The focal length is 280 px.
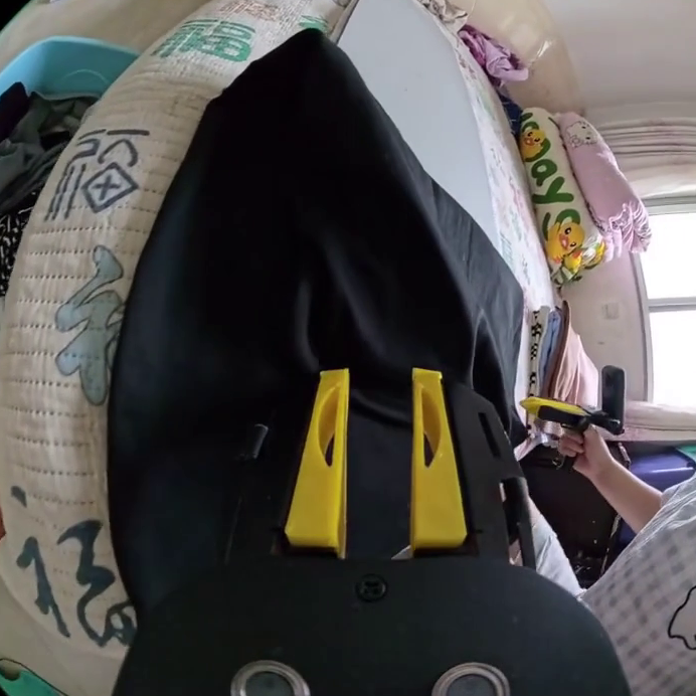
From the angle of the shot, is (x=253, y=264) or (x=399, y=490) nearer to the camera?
(x=253, y=264)

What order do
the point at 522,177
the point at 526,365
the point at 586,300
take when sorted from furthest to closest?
the point at 586,300
the point at 522,177
the point at 526,365

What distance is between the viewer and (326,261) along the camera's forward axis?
0.149 m

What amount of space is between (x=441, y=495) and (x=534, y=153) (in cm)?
169.4

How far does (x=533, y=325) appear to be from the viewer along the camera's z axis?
67.8 centimetres

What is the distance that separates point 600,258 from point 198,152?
5.670 feet

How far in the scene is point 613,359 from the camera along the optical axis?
45.79 inches

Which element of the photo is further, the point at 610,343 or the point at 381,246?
the point at 610,343

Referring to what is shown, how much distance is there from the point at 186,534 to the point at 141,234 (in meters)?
0.158

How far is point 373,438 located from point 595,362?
1.752 m

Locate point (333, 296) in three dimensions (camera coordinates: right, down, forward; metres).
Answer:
(-0.008, -0.029, 0.156)

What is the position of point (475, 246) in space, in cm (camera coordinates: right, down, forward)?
(16.4, -13.5, 33.2)

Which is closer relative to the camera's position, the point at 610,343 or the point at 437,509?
the point at 437,509

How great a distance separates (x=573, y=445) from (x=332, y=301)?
1.539ft

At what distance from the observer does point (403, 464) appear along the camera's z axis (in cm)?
21.9

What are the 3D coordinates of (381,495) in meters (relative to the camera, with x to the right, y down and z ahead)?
(0.025, 0.116, 0.203)

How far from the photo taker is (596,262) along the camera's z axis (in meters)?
1.096

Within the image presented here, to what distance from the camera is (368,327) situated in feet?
0.567

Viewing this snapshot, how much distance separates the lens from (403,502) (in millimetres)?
215

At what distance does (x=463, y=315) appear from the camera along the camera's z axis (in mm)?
189

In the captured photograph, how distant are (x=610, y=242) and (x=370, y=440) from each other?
1.550 meters

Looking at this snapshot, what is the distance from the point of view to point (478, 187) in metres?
0.470

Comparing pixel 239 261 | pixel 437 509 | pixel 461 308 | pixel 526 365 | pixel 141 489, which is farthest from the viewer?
pixel 526 365
